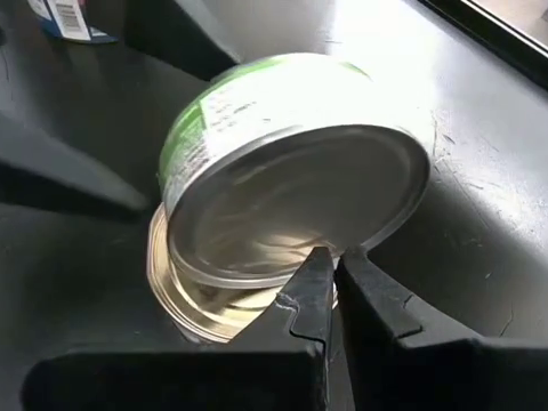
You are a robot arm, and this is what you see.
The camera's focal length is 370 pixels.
### quick q: the point at [257, 298] under 3 in from the cam?
No.

### Work out how much farther the point at [34, 211] lies from the camera than the point at [412, 304] does. No need to be exact. Reply in plain English.
The point at [34, 211] is farther by 5 in.

### How far does the point at [464, 127] sit from the point at [34, 211]? No need to be exact. Reply in plain English.
12 in

### How far into the scene is the point at [339, 53], counting from the camera? No need to be exact. Reply in plain English.
I'd say 13 in.

### What depth does the camera see the point at [464, 127] at? No need to be exact. Reply in plain English.
Close to 11 in.

### nearer the camera? the point at [417, 83] or the point at [110, 201]
Reply in plain English.
The point at [110, 201] is nearer the lens.

### The point at [412, 304] to the point at [110, 201], how far? No need to be exact. Reply in plain English.
3 in or so.

